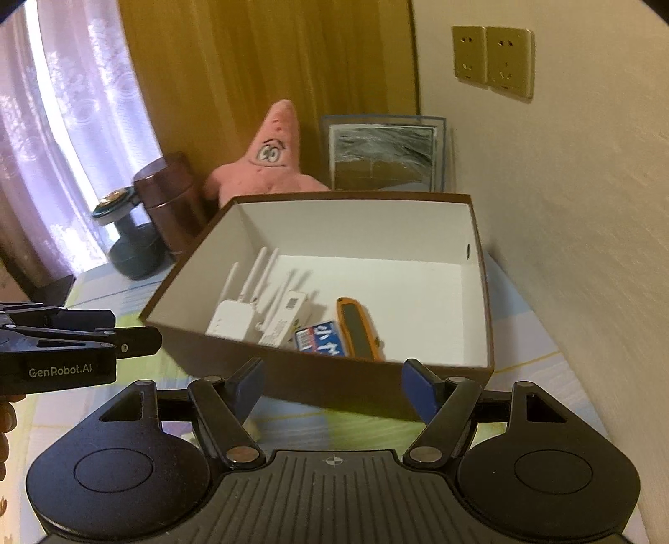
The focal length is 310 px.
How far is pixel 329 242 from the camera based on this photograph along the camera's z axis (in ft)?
1.528

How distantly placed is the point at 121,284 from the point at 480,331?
0.630 metres

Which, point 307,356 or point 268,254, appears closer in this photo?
point 307,356

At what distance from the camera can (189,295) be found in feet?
1.198

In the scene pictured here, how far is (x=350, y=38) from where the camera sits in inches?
16.28

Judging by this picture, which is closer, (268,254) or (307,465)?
(307,465)

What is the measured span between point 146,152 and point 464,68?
4.545 ft

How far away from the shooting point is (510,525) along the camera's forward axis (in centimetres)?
3.4

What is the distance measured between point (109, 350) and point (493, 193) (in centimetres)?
46.7

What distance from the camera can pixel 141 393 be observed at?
7.5 cm

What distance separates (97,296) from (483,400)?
696mm

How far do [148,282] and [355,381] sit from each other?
47.3cm

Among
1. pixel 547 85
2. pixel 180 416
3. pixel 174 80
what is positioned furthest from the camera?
pixel 174 80

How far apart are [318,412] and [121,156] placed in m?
1.491

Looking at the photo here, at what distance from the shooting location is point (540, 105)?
24.0 cm

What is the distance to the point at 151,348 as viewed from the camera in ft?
0.565

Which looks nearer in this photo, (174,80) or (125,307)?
(174,80)

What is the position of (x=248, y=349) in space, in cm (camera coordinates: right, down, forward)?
(-7.0, 4.9, 25.1)

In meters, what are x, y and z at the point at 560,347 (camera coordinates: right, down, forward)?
(0.283, 0.071, 0.310)

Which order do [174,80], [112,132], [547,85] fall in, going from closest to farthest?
1. [547,85]
2. [174,80]
3. [112,132]

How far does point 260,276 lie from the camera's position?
0.481 metres

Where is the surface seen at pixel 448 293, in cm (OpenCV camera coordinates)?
(15.5, 0.5, 40.0)

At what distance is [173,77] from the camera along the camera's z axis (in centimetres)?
39.5
